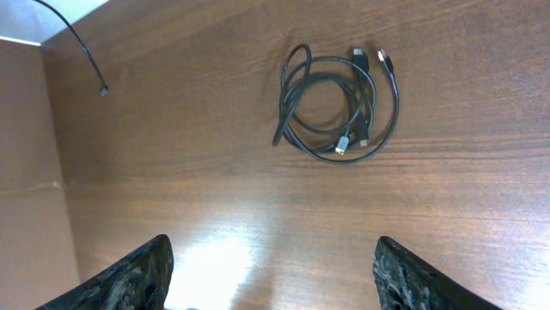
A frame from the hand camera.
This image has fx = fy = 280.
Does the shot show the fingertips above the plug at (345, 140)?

no

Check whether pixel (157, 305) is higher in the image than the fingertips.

no

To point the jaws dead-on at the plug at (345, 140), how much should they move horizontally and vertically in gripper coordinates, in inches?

3.9 in to the right, 2.9 in down

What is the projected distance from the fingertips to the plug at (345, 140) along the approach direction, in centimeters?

29.2 cm

